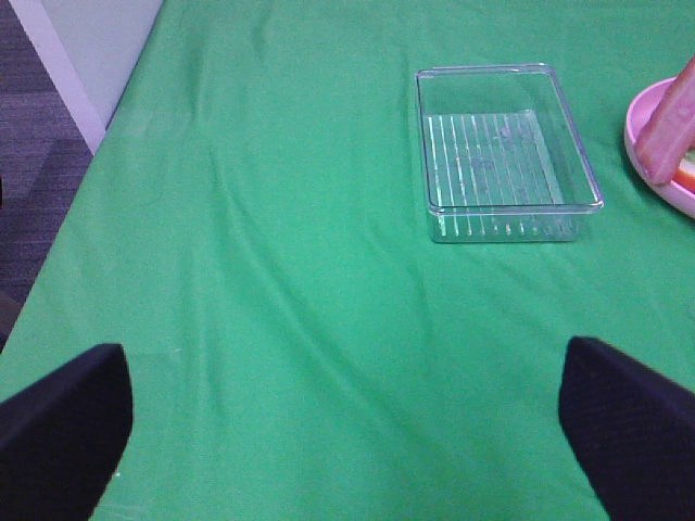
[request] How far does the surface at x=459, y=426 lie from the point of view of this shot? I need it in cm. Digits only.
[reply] 35.5
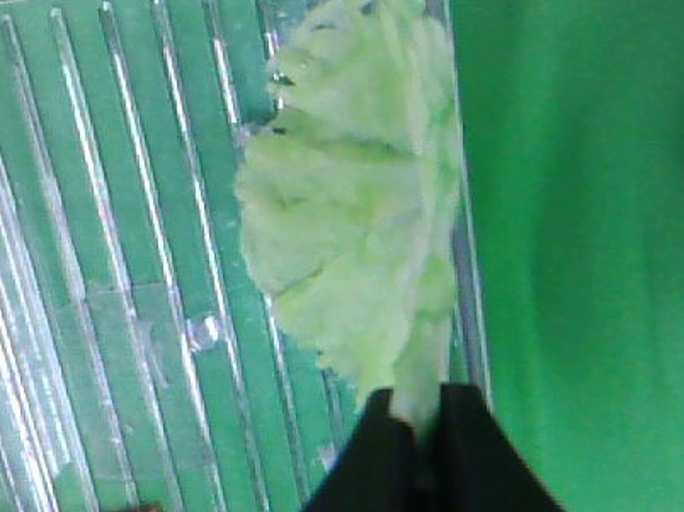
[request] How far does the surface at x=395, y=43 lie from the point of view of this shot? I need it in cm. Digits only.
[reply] 16.6
